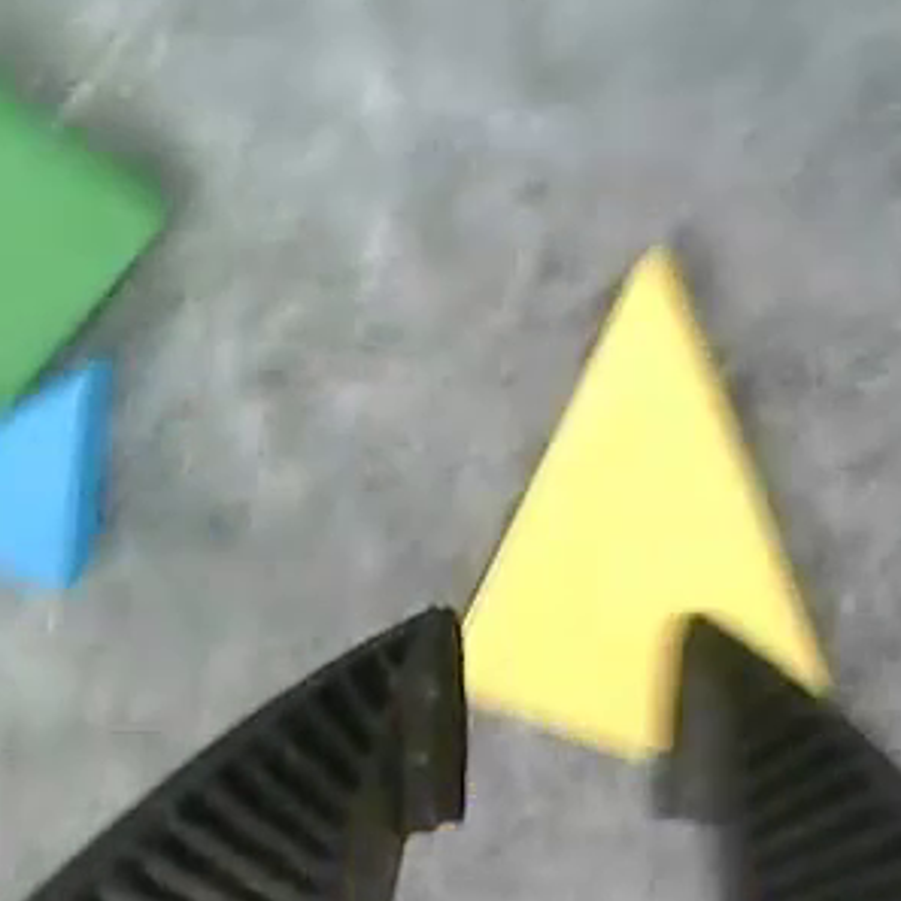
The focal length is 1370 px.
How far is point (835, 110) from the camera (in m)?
0.168
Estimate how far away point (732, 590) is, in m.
0.191
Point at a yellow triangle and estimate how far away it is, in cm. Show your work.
Pixel: (638, 517)
Edge pixels: (490, 565), (751, 466)
Size in pixels = √((751 - 490)² + (565 - 466)²) = 279 px
True size ≈ 3.9 cm
Distance from the camera = focal length × true size / size in pixels = 1370 × 3.9 / 279 = 19.2 cm
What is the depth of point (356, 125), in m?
0.170
